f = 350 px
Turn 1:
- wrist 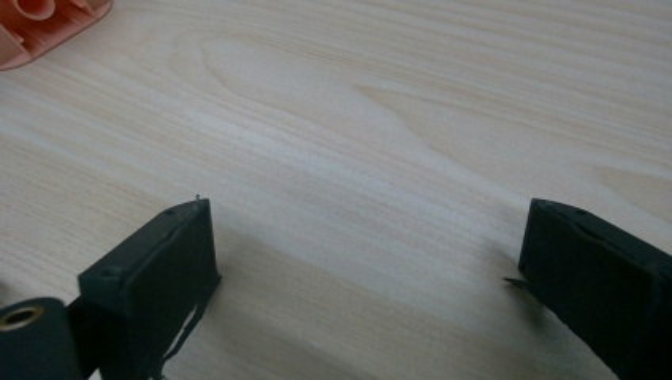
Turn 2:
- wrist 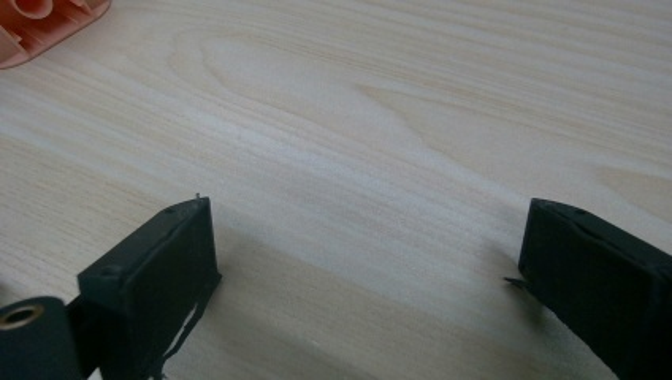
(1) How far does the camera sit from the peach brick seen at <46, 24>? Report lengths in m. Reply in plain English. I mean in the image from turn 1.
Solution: The range from the camera to the peach brick seen at <46, 24> is 0.142 m.
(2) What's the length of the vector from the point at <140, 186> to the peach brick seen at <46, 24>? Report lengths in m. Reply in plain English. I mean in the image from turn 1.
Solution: The straight-line distance between the point at <140, 186> and the peach brick seen at <46, 24> is 0.092 m.
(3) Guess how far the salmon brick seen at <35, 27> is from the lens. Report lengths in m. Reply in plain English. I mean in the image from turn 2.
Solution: From the lens, the salmon brick seen at <35, 27> is about 0.139 m away.
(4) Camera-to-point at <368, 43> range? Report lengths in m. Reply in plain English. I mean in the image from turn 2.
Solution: The distance from the camera to the point at <368, 43> comes out to 0.144 m.
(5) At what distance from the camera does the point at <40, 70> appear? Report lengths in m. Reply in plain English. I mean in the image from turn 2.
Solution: The depth of the point at <40, 70> is 0.138 m.
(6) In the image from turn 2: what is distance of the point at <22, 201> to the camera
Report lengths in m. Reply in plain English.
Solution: The camera is separated from the point at <22, 201> by 0.110 m.
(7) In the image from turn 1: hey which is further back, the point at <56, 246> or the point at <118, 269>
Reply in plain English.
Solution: Of the point at <56, 246> and the point at <118, 269>, the one with the larger depth is the point at <56, 246>.
